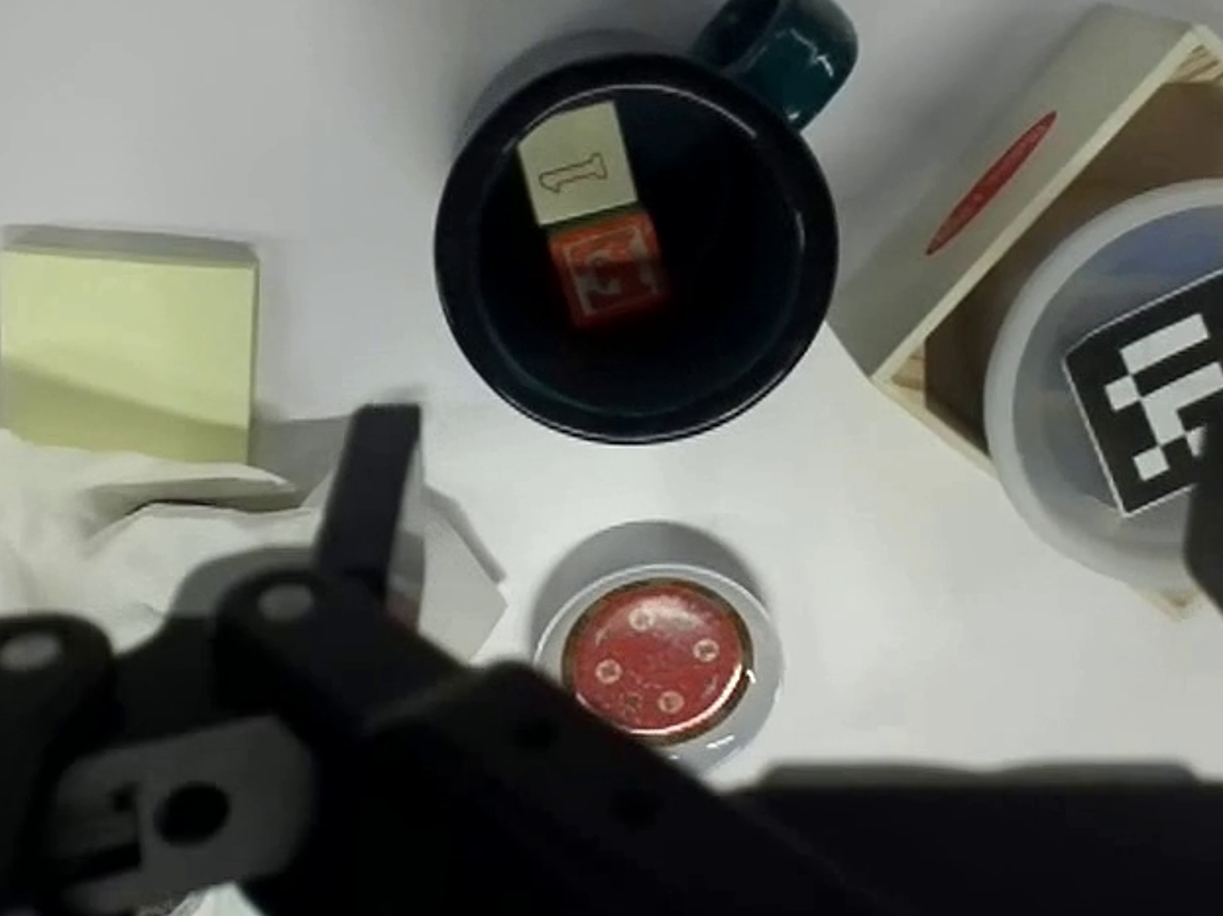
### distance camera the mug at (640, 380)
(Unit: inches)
15.8 inches.

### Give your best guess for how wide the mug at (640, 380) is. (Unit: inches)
4.0 inches.

